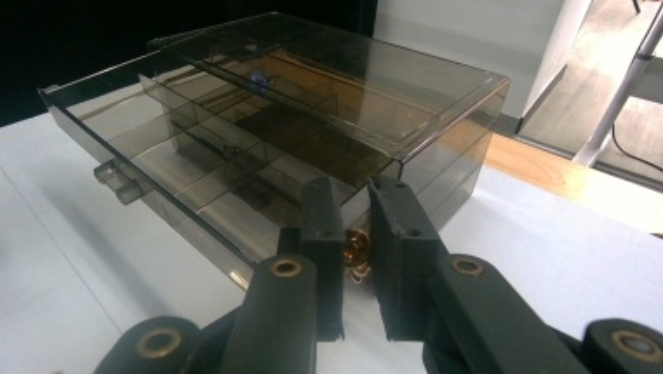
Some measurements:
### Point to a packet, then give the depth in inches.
No packet in this image

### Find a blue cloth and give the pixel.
Can't see any blue cloth

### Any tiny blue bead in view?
Yes

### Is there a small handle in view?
Yes

